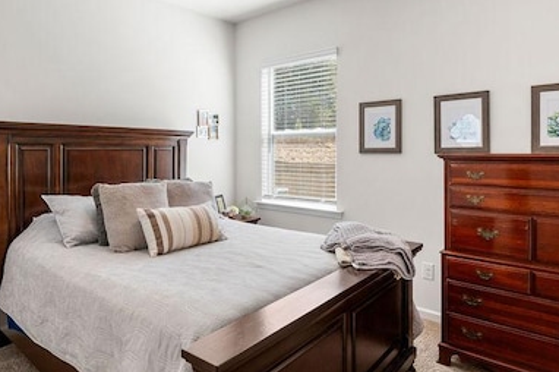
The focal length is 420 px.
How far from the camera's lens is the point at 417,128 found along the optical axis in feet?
10.7

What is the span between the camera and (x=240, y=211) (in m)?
4.10

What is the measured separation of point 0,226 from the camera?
2.60 meters

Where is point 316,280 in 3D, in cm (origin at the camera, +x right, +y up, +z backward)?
(17, -43, -201)

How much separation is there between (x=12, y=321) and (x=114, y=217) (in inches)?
36.7

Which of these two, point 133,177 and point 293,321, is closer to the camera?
point 293,321

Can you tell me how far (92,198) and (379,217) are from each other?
219cm

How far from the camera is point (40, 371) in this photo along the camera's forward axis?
2.34 metres

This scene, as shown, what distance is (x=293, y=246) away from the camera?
249 cm

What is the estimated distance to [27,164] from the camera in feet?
8.84

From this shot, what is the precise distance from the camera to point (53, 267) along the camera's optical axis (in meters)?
2.16

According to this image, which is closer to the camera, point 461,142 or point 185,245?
point 185,245

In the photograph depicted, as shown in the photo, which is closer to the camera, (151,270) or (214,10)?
(151,270)

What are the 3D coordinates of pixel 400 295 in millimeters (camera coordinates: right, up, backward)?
(662, -599, -2454)

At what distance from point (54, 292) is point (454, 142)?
106 inches

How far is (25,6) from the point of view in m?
2.79

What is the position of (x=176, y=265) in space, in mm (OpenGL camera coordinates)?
(-513, -388, -2080)

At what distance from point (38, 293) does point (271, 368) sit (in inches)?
56.7

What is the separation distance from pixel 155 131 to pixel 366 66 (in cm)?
184

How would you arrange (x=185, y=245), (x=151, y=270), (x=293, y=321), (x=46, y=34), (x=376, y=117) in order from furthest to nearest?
(x=376, y=117) → (x=46, y=34) → (x=185, y=245) → (x=151, y=270) → (x=293, y=321)

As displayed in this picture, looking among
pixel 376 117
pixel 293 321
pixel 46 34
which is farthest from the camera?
pixel 376 117

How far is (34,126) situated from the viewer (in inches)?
106

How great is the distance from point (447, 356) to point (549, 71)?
1843mm
